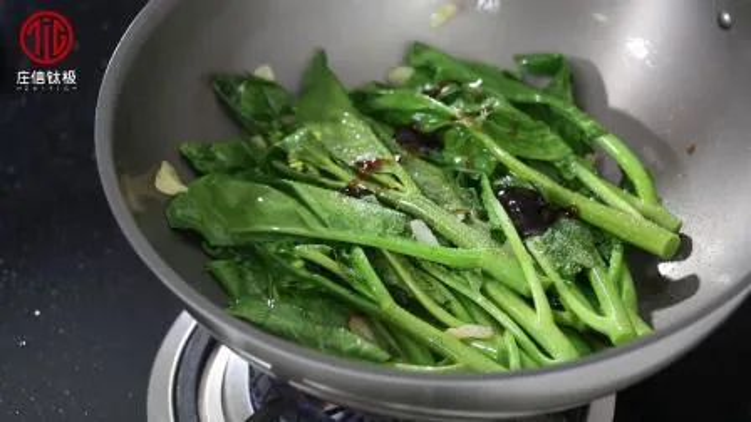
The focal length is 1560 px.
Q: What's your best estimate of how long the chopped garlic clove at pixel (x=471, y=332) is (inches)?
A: about 0.8 inches
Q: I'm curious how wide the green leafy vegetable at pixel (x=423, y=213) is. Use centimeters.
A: about 14.4 centimeters
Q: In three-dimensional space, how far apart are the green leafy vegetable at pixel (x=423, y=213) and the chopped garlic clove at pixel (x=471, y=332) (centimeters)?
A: about 6.2 centimeters
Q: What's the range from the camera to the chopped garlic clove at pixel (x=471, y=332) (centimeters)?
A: about 67.7 centimeters
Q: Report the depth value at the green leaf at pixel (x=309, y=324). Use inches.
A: about 25.9 inches
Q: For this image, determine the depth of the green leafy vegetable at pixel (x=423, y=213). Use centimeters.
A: about 70.4 centimeters
